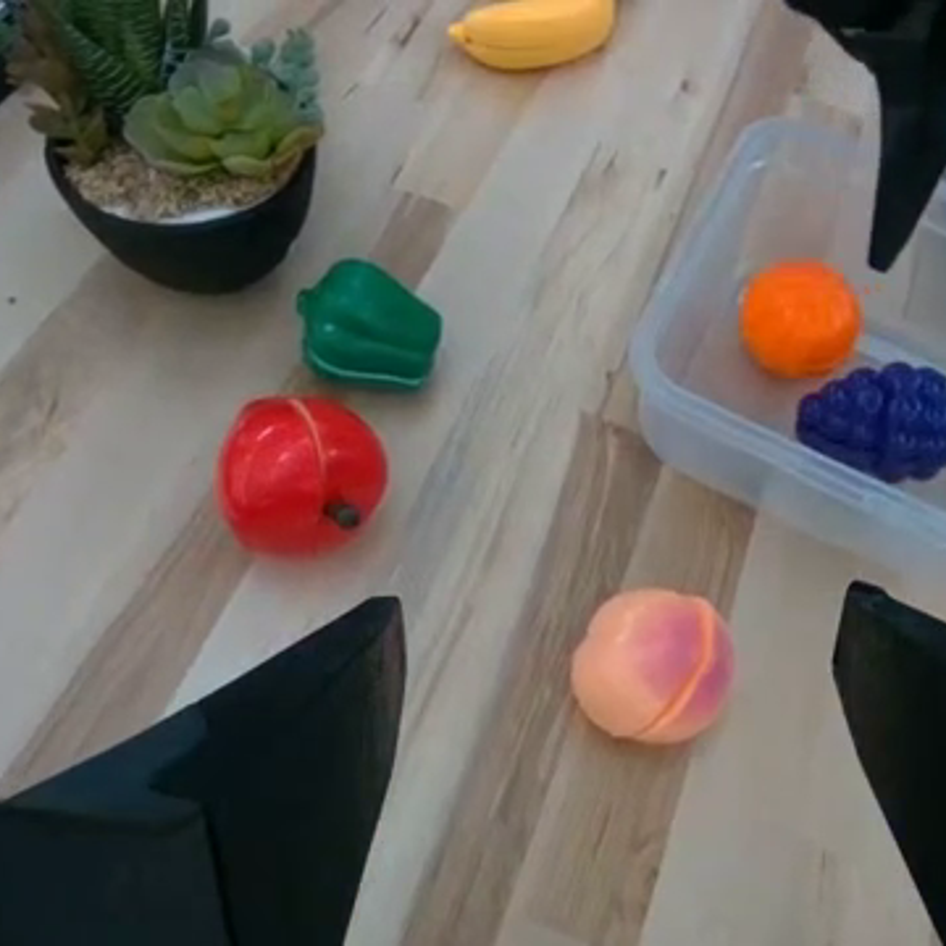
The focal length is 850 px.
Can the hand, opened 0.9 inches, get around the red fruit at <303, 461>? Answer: No.
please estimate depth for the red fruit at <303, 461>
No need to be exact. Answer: 11 inches.
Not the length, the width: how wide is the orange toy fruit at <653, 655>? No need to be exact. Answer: 2 inches.
